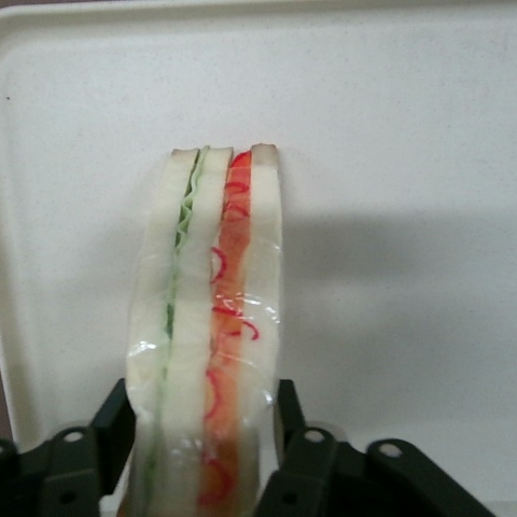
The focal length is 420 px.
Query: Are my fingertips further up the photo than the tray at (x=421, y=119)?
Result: No
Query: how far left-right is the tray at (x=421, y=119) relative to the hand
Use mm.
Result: Right 93 millimetres
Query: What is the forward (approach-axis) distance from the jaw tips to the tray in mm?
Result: 37 millimetres
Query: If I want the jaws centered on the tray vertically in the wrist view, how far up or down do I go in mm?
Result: Up 111 millimetres
